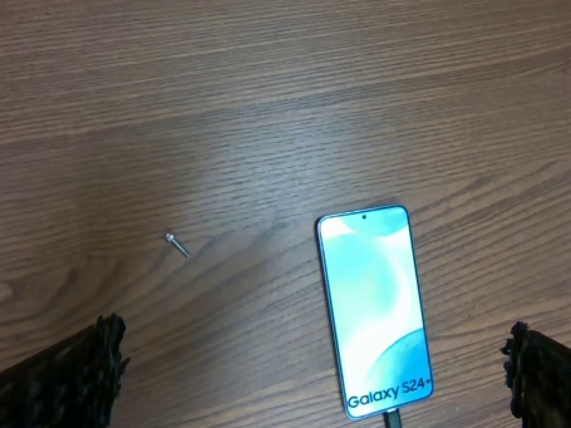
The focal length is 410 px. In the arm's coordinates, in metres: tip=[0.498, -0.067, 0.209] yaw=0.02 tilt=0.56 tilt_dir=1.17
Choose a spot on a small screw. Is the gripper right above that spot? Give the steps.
Small screw: pixel (171, 237)
Spot straight below the gripper: (244, 262)
Gap right in the picture ≈ -0.052 m
Gap up in the picture ≈ 0.018 m
Picture right, in the arm's axes = (cos(yaw), sin(yaw)) = (cos(0.02), sin(0.02)) = (1.000, 0.020)
Picture up, in the arm's axes = (-sin(yaw), cos(yaw)) = (-0.020, 1.000)
Move = gap right · picture right + gap up · picture up = -0.052 · (1.000, 0.020) + 0.018 · (-0.020, 1.000) = (-0.052, 0.017) m
Target = tip + move = (0.498, -0.067) + (-0.052, 0.017) = (0.446, -0.050) m
Distance to move = √((-0.052)² + 0.017²) = 0.055 m
Lined up (within 0.02 m)? 0.055 ≥ 0.02, so no
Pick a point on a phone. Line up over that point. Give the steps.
Phone: pixel (363, 235)
Spot straight below the gripper: (244, 262)
Gap right in the picture ≈ 0.088 m
Gap up in the picture ≈ 0.021 m
Picture right, in the arm's axes = (cos(yaw), sin(yaw)) = (cos(0.02), sin(0.02)) = (1.000, 0.020)
Picture up, in the arm's axes = (-sin(yaw), cos(yaw)) = (-0.020, 1.000)
Move = gap right · picture right + gap up · picture up = 0.088 · (1.000, 0.020) + 0.021 · (-0.020, 1.000) = (0.088, 0.023) m
Target = tip + move = (0.498, -0.067) + (0.088, 0.023) = (0.586, -0.044) m
Distance to move = √(0.088² + 0.023²) = 0.091 m
Lined up before moving (within 0.02 m)? 0.091 ≥ 0.02, so no
